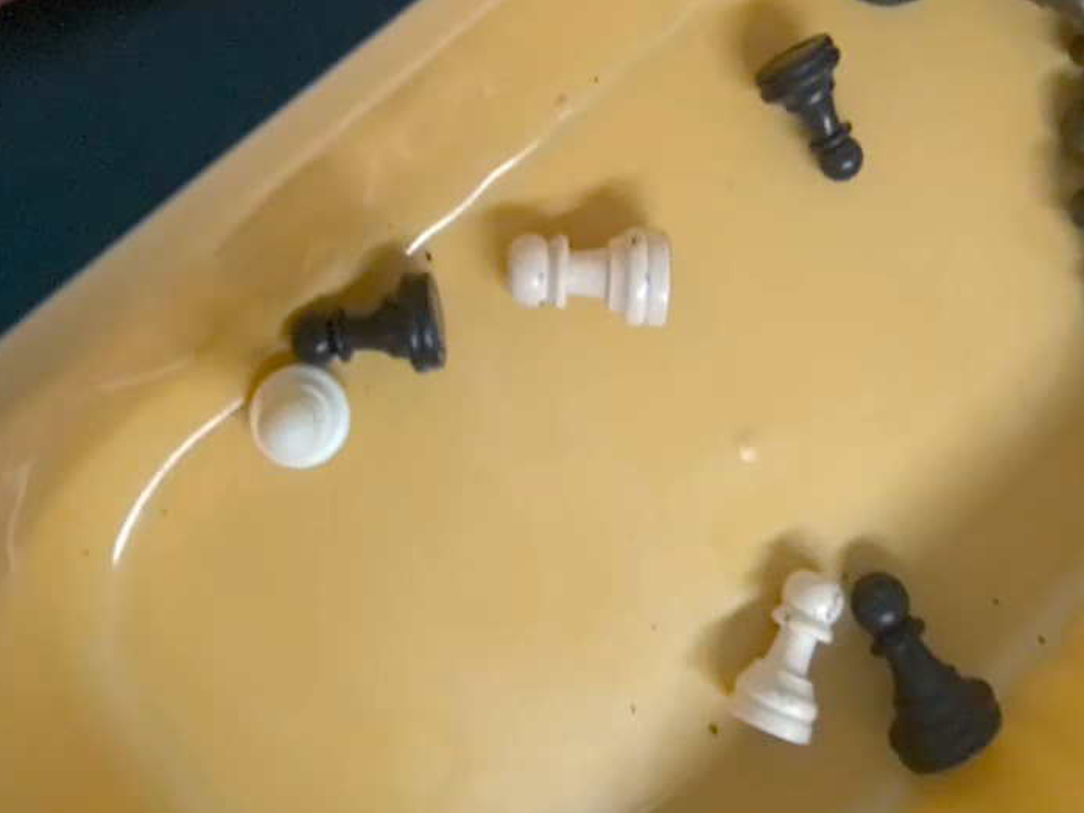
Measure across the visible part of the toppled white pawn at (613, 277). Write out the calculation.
Physical size ~ 2.7 cm
Edge pixels: (510, 277), (670, 277)
Apparent size = 670 - 510 = 160 px
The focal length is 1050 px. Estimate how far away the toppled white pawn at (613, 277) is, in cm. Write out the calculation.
Distance = focal length * physical size / apparent size = 1050 * 2.7 / 160 = 17.7 cm
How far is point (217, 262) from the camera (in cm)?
12.1
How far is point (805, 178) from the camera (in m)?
0.194
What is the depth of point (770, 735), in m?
0.195
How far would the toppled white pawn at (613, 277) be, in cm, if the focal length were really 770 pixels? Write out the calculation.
Distance = focal length * physical size / apparent size = 770 * 2.7 / 160 = 13.0 cm
